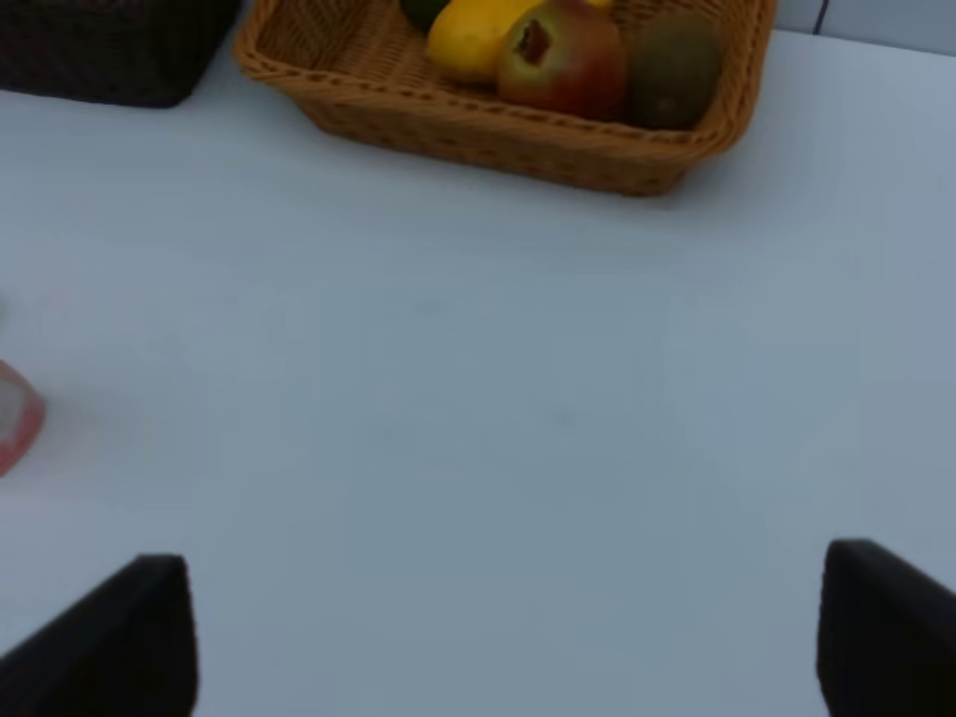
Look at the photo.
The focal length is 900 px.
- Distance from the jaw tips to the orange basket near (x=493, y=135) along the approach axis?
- 0.424 m from the fingertips.
